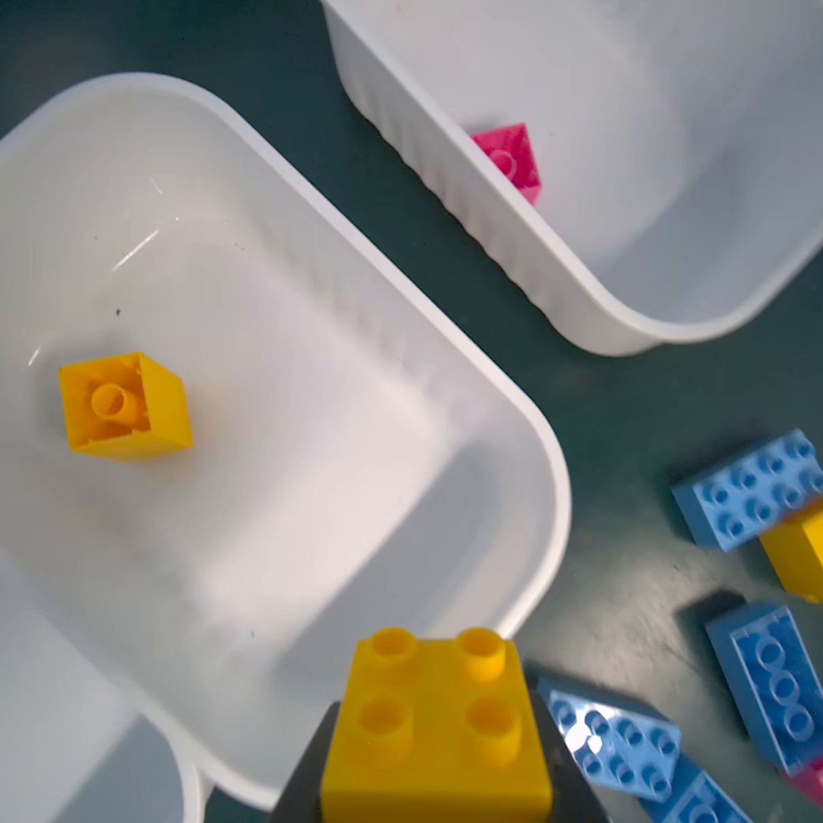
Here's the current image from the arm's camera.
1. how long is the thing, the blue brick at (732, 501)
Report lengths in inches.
2.7
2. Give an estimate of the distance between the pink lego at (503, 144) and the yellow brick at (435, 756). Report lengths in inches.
9.5
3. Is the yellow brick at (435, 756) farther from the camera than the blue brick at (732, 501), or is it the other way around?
blue brick
